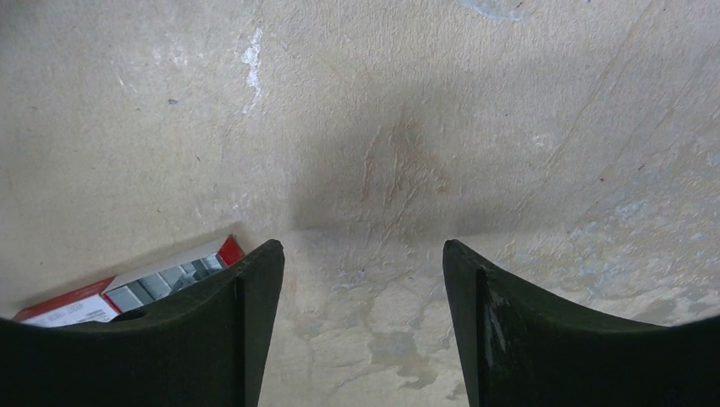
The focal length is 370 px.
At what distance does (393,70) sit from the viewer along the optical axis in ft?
0.422

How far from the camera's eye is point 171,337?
6.4 cm

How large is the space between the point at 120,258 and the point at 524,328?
181 mm

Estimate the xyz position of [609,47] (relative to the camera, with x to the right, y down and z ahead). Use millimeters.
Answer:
(81, -54, 122)

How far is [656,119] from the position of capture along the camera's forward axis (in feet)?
0.433

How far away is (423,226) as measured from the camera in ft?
0.518

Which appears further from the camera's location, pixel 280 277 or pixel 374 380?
pixel 374 380

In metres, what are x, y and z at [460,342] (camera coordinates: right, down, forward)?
(0.032, 0.045, 0.124)

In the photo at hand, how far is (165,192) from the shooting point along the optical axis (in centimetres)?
15.7

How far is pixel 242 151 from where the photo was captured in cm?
14.6

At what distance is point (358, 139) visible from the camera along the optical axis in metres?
0.141

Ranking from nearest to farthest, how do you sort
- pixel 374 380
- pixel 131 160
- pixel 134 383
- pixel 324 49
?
1. pixel 134 383
2. pixel 324 49
3. pixel 131 160
4. pixel 374 380

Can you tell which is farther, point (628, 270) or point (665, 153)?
point (628, 270)

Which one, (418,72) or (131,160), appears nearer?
(418,72)

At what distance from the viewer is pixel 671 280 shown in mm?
165

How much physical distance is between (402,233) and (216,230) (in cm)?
8.3

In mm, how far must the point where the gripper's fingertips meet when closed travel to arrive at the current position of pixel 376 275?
28

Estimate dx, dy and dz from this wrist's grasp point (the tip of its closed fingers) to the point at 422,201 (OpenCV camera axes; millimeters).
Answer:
(24, -19, 3)

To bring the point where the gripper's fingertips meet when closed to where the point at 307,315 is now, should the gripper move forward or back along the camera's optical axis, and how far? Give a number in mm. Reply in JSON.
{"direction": "forward", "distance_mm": 36}

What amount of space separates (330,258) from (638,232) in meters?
0.133

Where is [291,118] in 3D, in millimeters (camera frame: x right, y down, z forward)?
(-28, -34, 139)

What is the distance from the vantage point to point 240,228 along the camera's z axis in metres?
0.163

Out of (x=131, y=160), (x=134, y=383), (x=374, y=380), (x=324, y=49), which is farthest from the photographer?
(x=374, y=380)

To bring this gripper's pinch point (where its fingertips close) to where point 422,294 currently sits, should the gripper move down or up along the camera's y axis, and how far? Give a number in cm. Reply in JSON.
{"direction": "down", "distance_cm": 2.5}

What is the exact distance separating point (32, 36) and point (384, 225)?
5.74 inches

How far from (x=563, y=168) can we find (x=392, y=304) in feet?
0.318

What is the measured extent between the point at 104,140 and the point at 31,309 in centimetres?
11.3
